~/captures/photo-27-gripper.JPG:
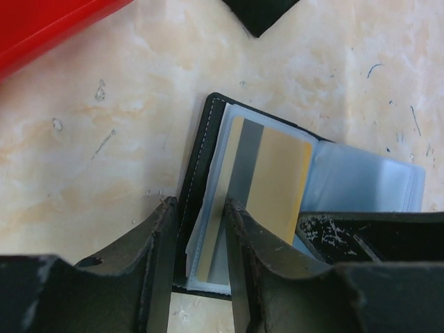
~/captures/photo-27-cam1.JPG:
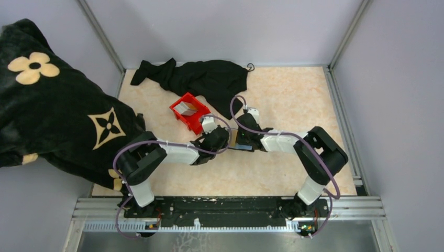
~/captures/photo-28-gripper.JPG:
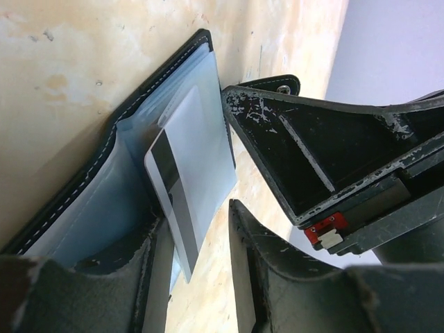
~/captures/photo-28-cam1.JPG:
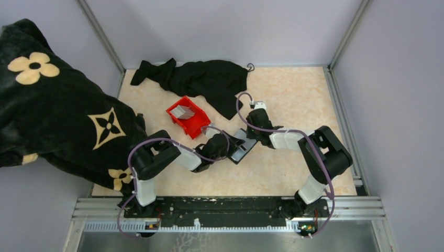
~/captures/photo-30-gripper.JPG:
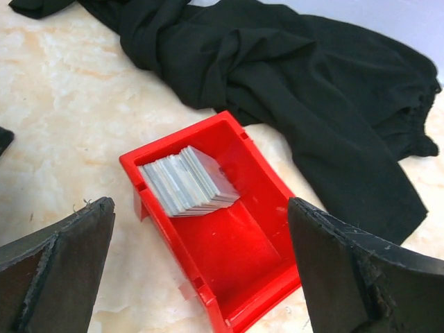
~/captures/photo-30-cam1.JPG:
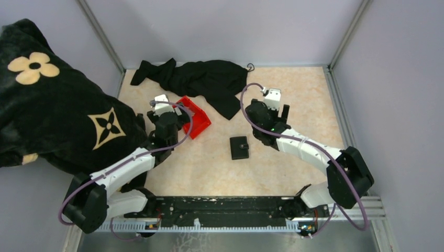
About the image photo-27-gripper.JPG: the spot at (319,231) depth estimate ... 0.162 meters
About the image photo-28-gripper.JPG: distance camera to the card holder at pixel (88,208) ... 0.103 meters
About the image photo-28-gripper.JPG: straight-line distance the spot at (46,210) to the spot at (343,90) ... 0.617 meters
